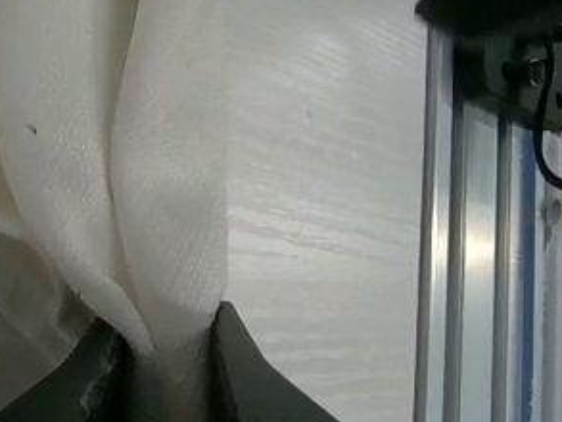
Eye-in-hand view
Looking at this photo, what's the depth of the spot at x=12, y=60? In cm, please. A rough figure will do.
Close to 13 cm.

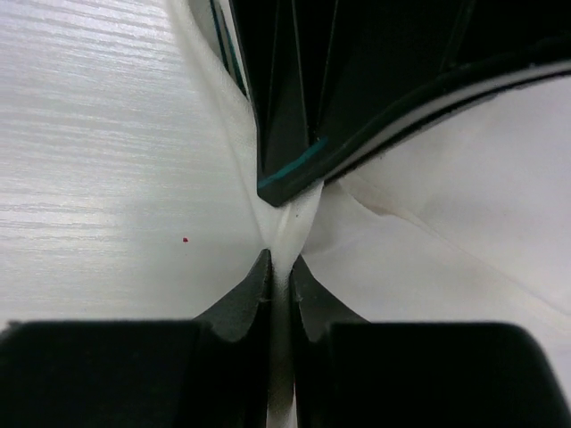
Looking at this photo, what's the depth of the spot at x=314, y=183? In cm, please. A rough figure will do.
Close to 12 cm.

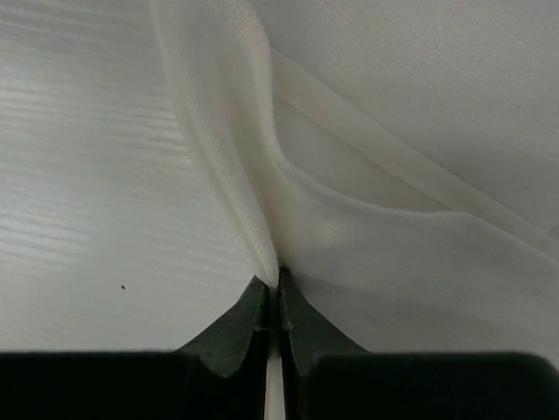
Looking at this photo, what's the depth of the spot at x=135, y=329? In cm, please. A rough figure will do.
Close to 18 cm.

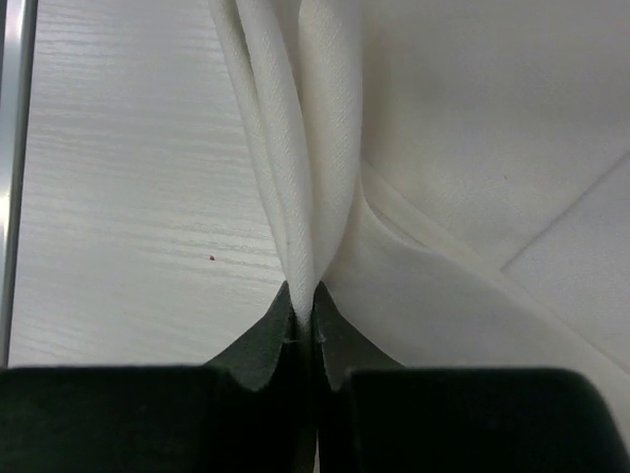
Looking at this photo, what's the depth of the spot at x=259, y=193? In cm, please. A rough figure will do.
Close to 16 cm.

